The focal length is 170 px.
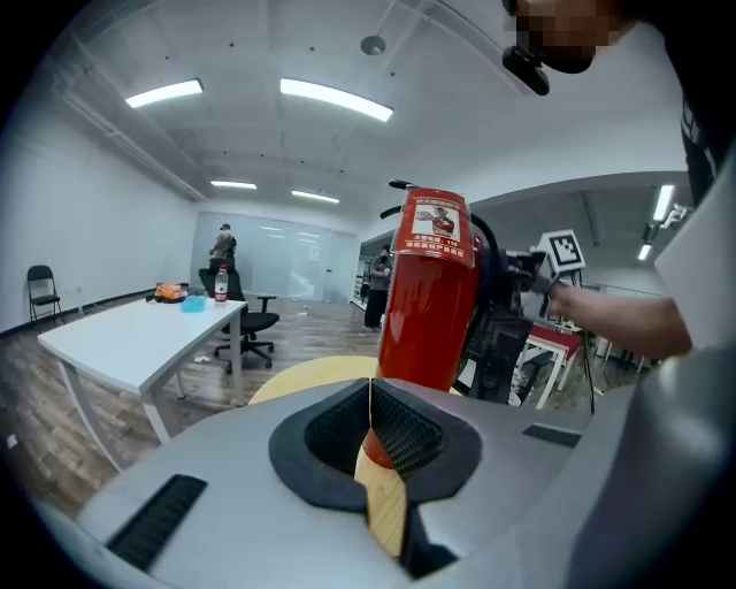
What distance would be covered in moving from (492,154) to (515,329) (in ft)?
7.429

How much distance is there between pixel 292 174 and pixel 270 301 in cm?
361.9

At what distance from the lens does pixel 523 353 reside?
6.604ft

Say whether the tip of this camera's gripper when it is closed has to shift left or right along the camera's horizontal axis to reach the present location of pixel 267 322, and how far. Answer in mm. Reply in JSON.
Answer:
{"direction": "left", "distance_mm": 1023}

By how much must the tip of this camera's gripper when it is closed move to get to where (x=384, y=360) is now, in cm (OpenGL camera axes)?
(1.5, -5.0, -15.2)

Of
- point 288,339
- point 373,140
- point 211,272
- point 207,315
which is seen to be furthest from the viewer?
point 373,140

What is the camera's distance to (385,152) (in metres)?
3.079

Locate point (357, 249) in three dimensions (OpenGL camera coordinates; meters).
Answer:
(-0.424, 1.534, -5.691)

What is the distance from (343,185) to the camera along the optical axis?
4.660 metres

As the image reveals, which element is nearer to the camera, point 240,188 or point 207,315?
point 207,315

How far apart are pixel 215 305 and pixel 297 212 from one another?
5061mm

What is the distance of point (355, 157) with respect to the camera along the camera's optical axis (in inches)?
133.36

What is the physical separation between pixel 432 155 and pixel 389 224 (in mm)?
1790

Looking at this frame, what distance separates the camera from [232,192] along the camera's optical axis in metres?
4.055

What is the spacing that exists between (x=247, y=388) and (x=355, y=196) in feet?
18.788

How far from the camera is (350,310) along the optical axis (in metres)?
4.788

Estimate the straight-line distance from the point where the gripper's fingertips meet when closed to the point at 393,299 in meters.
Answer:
0.151

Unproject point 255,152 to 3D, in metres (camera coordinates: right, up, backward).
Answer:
(-2.780, 3.486, -3.079)

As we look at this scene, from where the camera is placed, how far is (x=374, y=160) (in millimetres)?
3430

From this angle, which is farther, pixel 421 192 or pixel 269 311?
pixel 269 311

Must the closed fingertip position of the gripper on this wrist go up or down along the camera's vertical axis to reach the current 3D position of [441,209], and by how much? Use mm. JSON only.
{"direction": "up", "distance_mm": 164}

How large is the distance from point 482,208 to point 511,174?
2.163 ft

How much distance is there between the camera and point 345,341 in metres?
2.614

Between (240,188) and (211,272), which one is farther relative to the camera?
(240,188)

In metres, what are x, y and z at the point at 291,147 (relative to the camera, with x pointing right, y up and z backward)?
(-1.791, 3.374, -3.079)

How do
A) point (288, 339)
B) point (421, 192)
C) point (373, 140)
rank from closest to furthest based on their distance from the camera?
1. point (421, 192)
2. point (288, 339)
3. point (373, 140)

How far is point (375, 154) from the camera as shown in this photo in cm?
321.3
